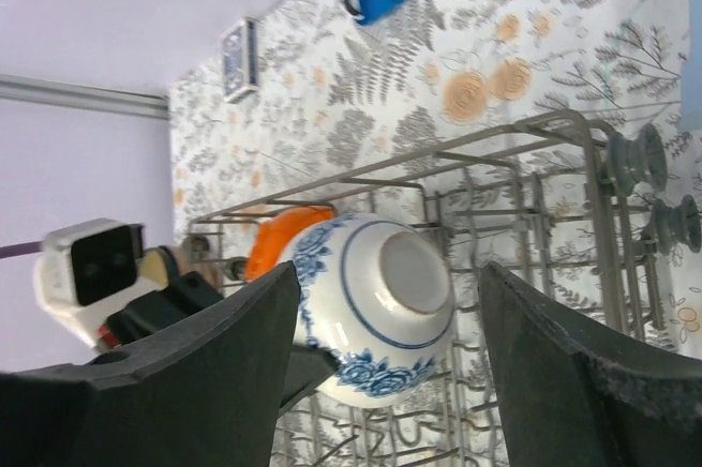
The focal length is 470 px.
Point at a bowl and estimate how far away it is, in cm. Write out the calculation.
Position in the image: (377, 296)
Edge pixels: (355, 214), (390, 404)
Span in the image = sqrt((390 - 355)^2 + (404 - 214)^2) = 193 px
Physical span ≈ 10.5 cm
Distance = focal length * physical span / span in the image = 470 * 10.5 / 193 = 25.6 cm
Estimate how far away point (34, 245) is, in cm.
68.5
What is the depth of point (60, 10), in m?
0.531
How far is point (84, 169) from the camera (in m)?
0.742
